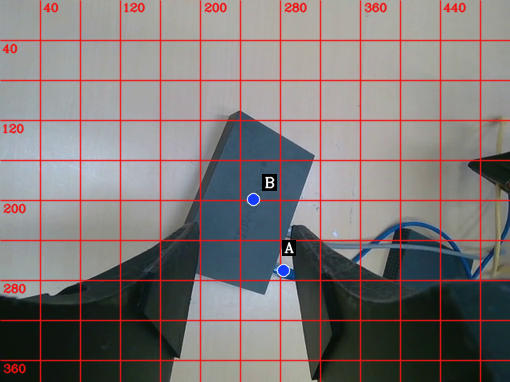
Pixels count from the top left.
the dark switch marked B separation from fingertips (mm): 158
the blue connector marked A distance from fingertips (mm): 200
